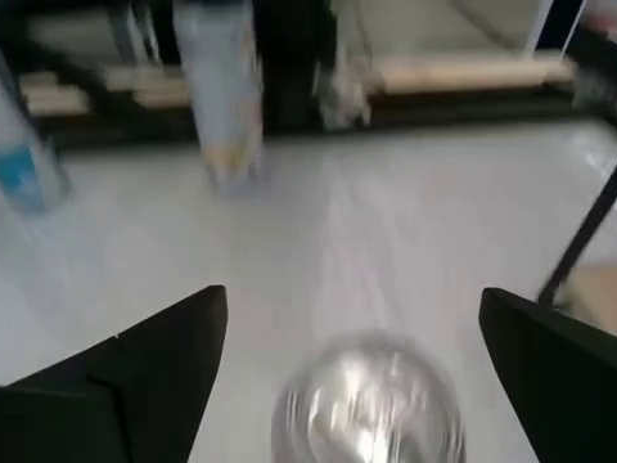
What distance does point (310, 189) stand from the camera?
0.39 m

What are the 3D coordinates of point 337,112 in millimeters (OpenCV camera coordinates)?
(31, -125, 439)

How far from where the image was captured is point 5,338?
28.6 cm

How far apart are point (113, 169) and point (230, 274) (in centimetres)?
19.0

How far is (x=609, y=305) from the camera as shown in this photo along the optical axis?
0.24m

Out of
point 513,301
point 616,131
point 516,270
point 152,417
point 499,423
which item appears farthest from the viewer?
point 616,131

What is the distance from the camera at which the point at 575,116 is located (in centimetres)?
46.3

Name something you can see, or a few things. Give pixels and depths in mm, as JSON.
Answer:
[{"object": "silver can", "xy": [369, 401], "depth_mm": 251}]

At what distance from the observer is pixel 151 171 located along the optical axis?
413 millimetres

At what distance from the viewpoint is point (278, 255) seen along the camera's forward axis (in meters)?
0.33

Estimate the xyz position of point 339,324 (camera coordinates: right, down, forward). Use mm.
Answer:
(22, 64, 288)

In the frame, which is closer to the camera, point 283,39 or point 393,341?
point 393,341

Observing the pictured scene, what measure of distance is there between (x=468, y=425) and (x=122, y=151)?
40.1cm

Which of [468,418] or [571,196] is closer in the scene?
[468,418]

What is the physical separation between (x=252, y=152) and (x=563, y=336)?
31.4 cm

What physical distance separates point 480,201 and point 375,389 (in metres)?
0.21

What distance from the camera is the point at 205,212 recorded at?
37.0cm

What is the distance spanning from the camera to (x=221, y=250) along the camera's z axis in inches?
13.33
